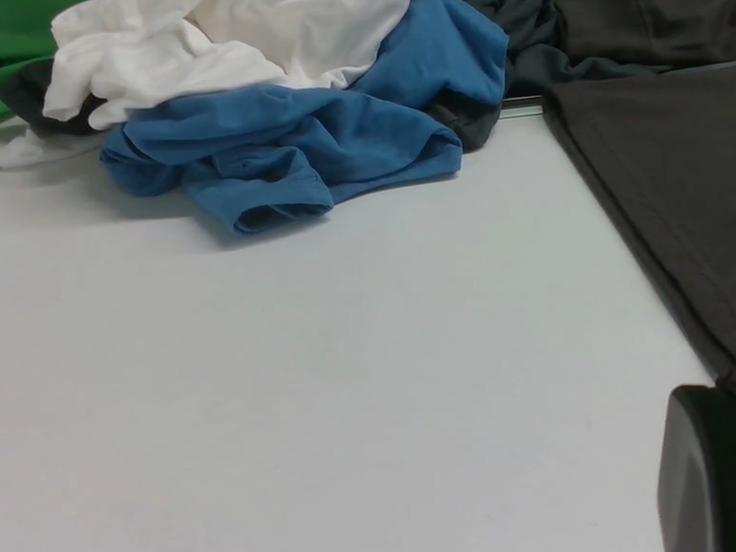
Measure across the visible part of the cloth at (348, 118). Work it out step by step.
Actual span ≈ 21.0 cm
Edges: (188, 190), (505, 49)
Apparent span = √((505 − 188)² + (190 − 49)²) = 347 px
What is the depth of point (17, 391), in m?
0.358
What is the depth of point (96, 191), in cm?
49.9
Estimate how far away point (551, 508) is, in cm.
28.9
